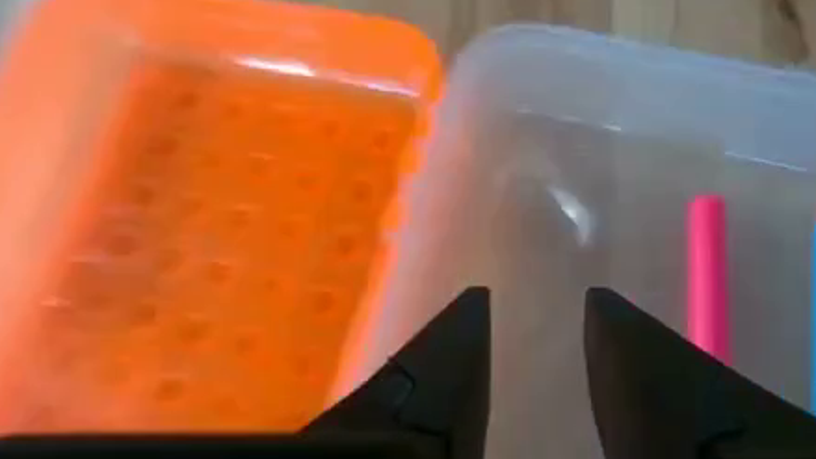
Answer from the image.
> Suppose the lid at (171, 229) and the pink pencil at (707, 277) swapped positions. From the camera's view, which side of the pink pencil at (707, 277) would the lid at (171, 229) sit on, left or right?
right
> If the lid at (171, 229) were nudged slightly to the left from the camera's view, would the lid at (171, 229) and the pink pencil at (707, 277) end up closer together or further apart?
further apart
